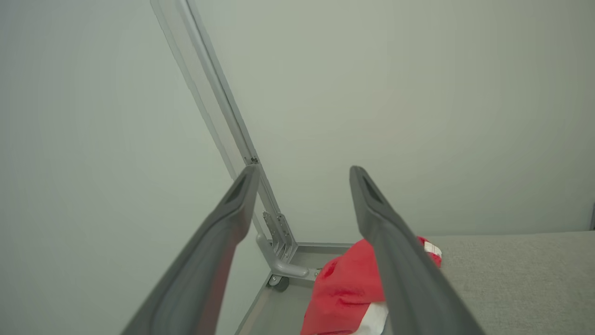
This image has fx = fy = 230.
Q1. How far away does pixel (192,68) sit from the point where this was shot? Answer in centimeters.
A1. 54.7 cm

